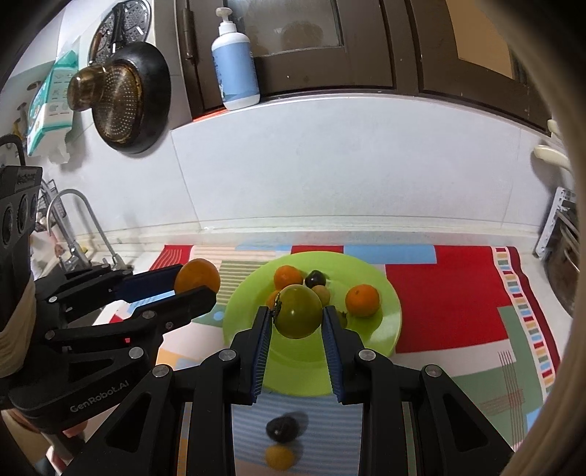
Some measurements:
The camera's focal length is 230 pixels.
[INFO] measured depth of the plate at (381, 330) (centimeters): 23.2
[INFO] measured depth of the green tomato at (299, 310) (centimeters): 10.7
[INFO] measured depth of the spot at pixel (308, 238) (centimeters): 37.2
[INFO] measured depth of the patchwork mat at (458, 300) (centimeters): 25.4
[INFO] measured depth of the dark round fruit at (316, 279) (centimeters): 29.9
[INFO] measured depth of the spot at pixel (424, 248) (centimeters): 33.0
